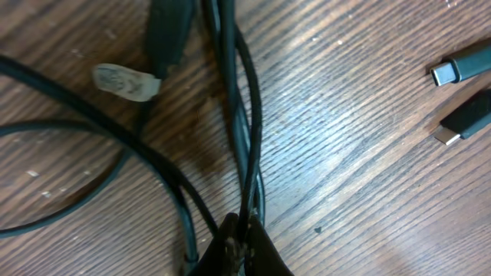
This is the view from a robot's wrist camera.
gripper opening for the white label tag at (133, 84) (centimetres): 1
